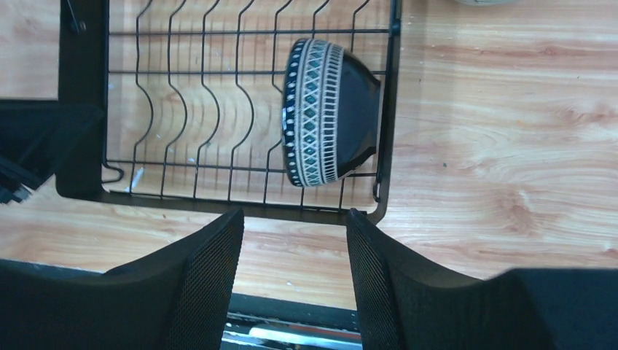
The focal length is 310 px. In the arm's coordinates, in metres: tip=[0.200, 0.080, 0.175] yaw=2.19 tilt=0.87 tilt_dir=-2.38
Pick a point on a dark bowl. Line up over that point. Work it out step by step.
Dark bowl: at (331, 87)
Where the gripper would land: (327, 190)
Error right in the picture ≈ 0.013 m
Error up in the picture ≈ 0.073 m
Picture right, in the arm's axes = (cos(yaw), sin(yaw)) = (cos(2.19), sin(2.19)) = (-0.580, 0.814)
Picture up, in the arm's axes = (-sin(yaw), cos(yaw)) = (-0.814, -0.580)
Move = error right · picture right + error up · picture up = 0.013 · (-0.580, 0.814) + 0.073 · (-0.814, -0.580) = (-0.067, -0.032) m
New position = tip + move = (0.200, 0.080) + (-0.067, -0.032) = (0.133, 0.048) m
Length of the move = √((-0.067)² + (-0.032)²) = 0.074 m
Lined up before moving (within 0.02 m)? 0.074 ≥ 0.02, so no
